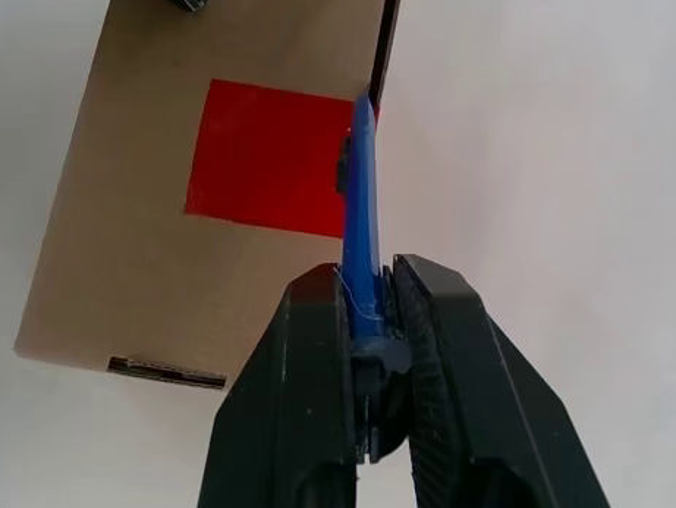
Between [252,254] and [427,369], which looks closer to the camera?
[427,369]

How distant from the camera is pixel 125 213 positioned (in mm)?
134

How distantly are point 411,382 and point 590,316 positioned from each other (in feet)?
0.614

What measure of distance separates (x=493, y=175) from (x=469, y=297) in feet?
0.577

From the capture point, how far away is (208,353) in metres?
0.129

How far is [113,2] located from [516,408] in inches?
5.48

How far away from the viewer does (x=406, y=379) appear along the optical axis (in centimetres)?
7.5

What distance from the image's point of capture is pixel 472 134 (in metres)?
0.243

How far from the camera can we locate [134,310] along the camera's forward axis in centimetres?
12.9

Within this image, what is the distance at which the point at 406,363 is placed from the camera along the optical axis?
0.076 m

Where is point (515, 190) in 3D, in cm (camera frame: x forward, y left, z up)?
(24.2, -7.4, 2.7)

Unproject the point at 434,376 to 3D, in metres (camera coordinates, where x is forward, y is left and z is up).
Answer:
(0.068, -0.011, -0.014)

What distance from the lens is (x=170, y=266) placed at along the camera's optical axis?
132mm

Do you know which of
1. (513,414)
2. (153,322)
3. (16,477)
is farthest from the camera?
(16,477)

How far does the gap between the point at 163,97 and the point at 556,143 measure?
0.171m

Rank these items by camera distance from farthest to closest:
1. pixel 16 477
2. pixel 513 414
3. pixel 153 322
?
pixel 16 477, pixel 153 322, pixel 513 414

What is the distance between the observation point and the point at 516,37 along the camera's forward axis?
25.0cm

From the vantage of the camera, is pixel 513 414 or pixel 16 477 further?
pixel 16 477

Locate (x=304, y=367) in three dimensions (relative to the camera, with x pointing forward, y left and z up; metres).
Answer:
(0.066, 0.004, -0.013)

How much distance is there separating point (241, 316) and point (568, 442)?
8.2 cm

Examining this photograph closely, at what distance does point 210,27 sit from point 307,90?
3.0cm

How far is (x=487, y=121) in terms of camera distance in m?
0.244
